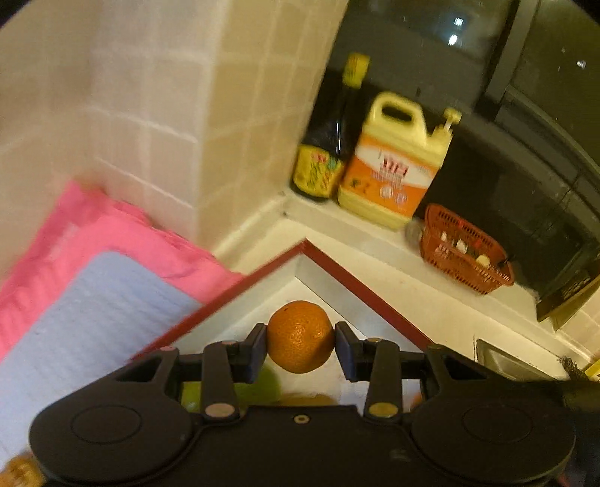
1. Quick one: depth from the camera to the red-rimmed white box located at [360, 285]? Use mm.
Somewhere near 286 millimetres.
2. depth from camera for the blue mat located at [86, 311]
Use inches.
Around 9.8 inches.
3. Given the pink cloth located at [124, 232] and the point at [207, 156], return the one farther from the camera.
The pink cloth located at [124, 232] is farther.
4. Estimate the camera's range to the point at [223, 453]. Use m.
It's 0.047 metres away.
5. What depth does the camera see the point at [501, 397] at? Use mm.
I'd say 55 millimetres.
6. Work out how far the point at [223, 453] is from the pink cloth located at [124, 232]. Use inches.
approx 12.3 inches
